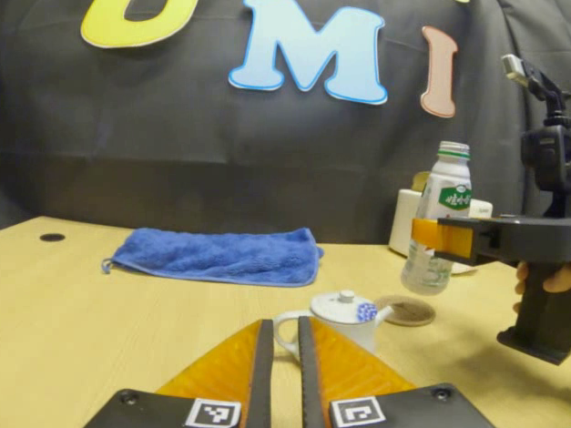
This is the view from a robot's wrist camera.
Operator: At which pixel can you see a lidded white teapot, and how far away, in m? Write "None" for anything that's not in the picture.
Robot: (x=340, y=320), 0.237 meters
